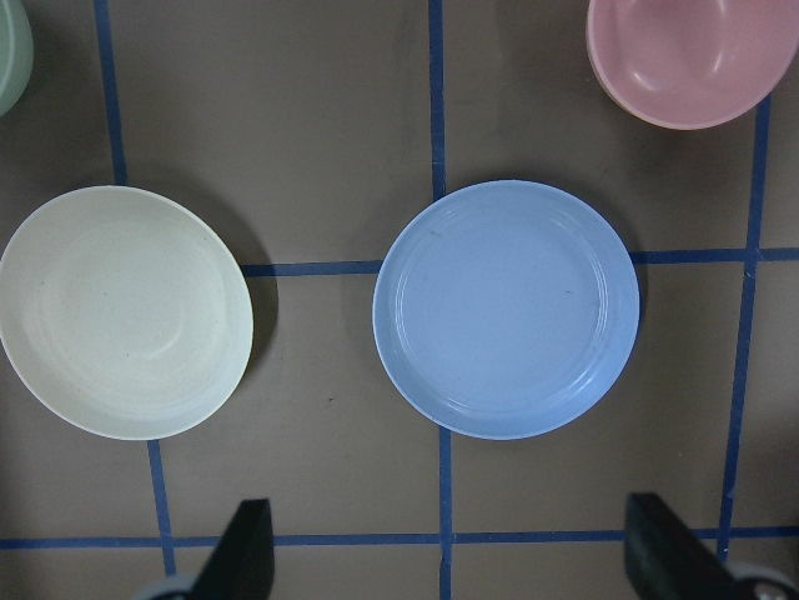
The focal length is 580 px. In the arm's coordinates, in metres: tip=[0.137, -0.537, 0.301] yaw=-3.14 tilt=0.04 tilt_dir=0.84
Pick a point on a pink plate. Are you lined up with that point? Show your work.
Pink plate: at (683, 63)
Spot straight below the gripper: (429, 318)
Offset right in the image ≈ 0.185 m
Offset up in the image ≈ 0.186 m
Image right, in the arm's axes = (cos(yaw), sin(yaw)) = (cos(-3.14), sin(-3.14)) = (-1.000, -0.002)
Image up, in the arm's axes = (-sin(yaw), cos(yaw)) = (0.002, -1.000)
Move = offset right × image right + offset up × image up = 0.185 × (-1.000, -0.002) + 0.186 × (0.002, -1.000) = (-0.185, -0.186) m
Goal = tip + move = (0.137, -0.537) + (-0.185, -0.186) = (-0.048, -0.723) m
Distance to move = √((-0.185)² + (-0.186)²) = 0.262 m
Lined up (within 0.02 m)? 0.262 ≥ 0.02, so no
